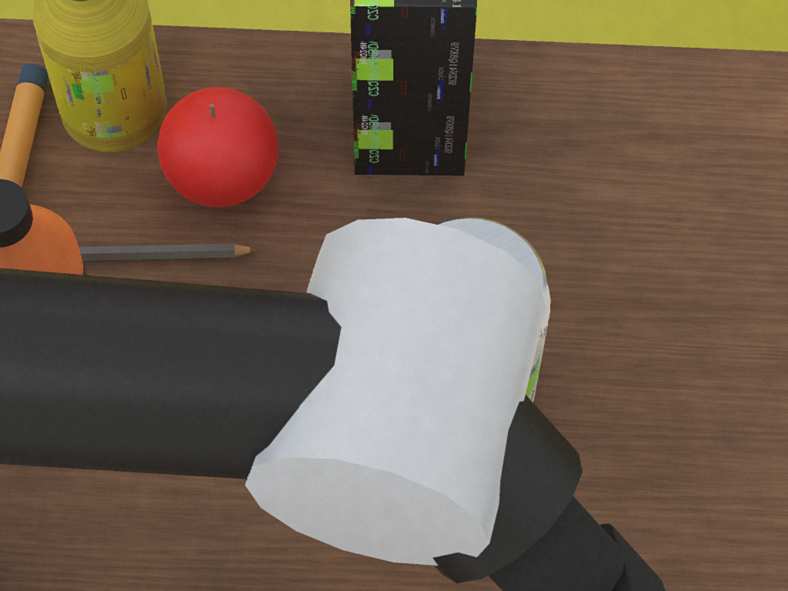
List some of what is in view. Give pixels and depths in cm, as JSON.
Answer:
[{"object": "pencil", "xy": [163, 252], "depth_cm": 96.3}]

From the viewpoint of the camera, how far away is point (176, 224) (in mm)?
981

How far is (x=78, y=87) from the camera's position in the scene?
0.95 metres

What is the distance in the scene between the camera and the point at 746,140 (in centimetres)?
101.0

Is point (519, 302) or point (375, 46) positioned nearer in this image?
point (519, 302)

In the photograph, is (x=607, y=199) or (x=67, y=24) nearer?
(x=67, y=24)

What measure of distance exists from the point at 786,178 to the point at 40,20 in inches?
17.08

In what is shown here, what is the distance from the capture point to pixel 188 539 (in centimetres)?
89.1

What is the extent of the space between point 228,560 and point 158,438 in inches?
10.45

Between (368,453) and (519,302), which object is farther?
(519,302)

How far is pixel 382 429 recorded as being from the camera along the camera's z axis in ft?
2.04

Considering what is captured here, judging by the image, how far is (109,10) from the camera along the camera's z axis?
91.6 cm

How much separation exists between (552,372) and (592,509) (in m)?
0.08

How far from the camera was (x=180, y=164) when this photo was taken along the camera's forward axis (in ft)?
3.09

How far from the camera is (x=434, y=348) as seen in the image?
0.64m

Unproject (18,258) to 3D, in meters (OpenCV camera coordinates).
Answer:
(-0.178, -0.018, 0.815)

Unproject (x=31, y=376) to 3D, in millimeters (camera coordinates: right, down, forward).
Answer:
(-131, 29, 620)

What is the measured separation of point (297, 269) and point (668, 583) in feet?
0.88
